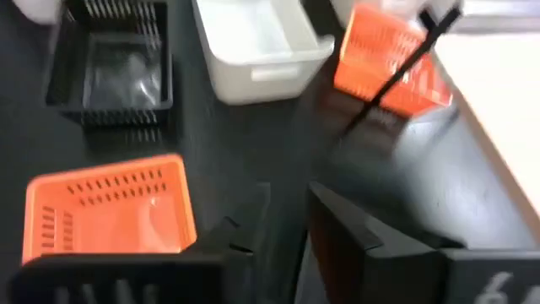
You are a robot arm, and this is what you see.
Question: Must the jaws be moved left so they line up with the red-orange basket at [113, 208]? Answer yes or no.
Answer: Yes.

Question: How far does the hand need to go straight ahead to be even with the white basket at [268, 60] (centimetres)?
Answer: 19.4

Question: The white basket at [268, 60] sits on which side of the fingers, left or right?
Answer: left

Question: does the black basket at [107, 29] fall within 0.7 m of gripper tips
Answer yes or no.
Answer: Yes.

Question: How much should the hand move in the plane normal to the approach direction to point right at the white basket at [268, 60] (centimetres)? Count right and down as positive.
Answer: (-1.0, -4.5)

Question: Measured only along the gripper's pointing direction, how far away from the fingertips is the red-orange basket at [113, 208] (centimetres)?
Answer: 13.0

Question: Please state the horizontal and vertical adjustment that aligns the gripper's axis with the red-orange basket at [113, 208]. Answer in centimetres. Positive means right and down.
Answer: (-15.8, 8.6)

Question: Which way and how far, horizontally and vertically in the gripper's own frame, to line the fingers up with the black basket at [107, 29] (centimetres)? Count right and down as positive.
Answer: (-20.8, -8.0)

